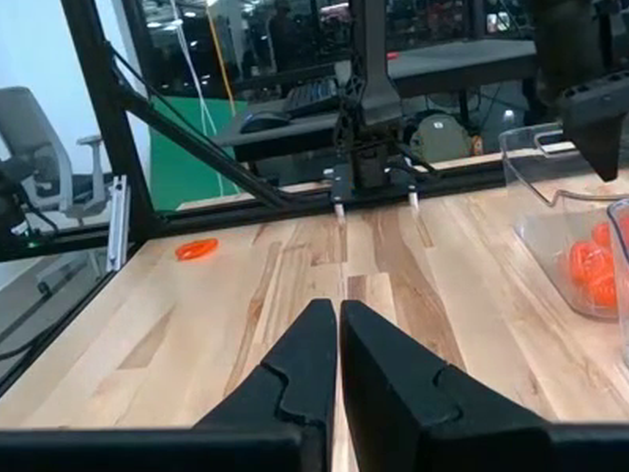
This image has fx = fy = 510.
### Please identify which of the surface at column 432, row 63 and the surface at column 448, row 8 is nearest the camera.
the surface at column 432, row 63

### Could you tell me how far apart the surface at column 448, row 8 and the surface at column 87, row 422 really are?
120.0 in

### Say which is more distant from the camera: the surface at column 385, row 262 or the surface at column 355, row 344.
the surface at column 385, row 262

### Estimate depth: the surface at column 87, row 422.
15.6 in

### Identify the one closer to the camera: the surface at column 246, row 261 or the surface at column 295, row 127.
the surface at column 246, row 261

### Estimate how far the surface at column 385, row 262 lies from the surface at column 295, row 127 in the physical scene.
24.5 in

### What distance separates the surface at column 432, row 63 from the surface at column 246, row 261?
34.4 in

